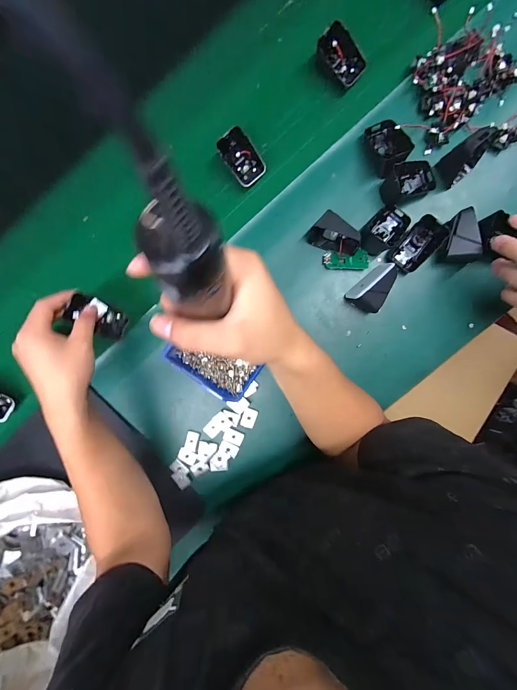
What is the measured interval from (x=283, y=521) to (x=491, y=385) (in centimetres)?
49.2

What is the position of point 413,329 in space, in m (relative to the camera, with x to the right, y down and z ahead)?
(0.229, -0.024, 0.419)

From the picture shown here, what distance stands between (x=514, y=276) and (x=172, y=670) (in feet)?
1.573

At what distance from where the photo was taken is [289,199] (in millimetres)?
423

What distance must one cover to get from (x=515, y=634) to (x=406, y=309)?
34.9 cm

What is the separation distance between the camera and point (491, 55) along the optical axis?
1.231 feet

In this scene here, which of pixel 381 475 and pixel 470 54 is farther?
pixel 470 54

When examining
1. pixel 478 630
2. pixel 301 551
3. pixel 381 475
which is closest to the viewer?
pixel 478 630

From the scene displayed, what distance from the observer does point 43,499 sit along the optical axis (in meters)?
0.410

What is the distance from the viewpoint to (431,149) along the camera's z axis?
0.396 meters

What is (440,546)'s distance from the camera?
174 millimetres

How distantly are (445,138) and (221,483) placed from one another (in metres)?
0.589

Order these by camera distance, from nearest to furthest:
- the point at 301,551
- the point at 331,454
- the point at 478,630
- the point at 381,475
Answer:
1. the point at 478,630
2. the point at 301,551
3. the point at 381,475
4. the point at 331,454

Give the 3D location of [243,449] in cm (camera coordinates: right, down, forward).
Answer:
(-2.4, 16.0, 43.5)

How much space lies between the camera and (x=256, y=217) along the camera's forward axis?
0.430m

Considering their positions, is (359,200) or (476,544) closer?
(476,544)

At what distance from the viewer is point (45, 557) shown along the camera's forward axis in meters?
0.412

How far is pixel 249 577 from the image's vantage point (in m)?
0.224

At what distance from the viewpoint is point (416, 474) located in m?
0.222

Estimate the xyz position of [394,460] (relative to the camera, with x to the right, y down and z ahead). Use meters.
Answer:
(0.122, 0.104, 0.255)

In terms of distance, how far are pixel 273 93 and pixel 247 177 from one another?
0.140 meters

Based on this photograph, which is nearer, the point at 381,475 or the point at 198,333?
the point at 198,333

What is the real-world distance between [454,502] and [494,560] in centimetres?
3.5
